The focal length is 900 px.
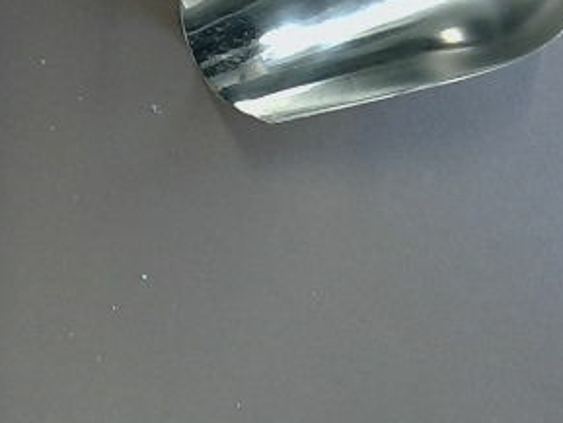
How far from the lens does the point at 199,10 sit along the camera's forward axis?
1.076 ft

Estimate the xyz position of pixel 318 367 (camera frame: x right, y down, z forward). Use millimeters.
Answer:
(14, 61, 354)

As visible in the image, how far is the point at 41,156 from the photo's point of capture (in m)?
0.329

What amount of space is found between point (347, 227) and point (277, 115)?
0.051 m

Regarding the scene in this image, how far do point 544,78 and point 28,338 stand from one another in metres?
0.223

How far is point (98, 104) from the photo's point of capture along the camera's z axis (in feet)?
1.087

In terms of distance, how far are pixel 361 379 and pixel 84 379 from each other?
108 mm

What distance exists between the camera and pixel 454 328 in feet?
1.191

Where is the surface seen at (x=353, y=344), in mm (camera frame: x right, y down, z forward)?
(28, 52, 356)

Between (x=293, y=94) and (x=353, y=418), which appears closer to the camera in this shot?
(x=293, y=94)

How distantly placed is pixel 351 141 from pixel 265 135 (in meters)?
0.033

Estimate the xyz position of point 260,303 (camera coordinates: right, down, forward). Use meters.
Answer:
(-0.008, 0.035, 0.347)

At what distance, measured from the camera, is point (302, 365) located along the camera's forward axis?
35.2cm

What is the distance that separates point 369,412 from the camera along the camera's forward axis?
1.177 feet

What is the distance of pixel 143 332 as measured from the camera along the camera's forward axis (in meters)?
0.340

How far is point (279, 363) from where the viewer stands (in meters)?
0.351

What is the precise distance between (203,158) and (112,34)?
57mm

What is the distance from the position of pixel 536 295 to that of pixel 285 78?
0.135 meters

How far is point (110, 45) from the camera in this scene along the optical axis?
13.02 inches

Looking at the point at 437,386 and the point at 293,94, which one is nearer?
the point at 293,94
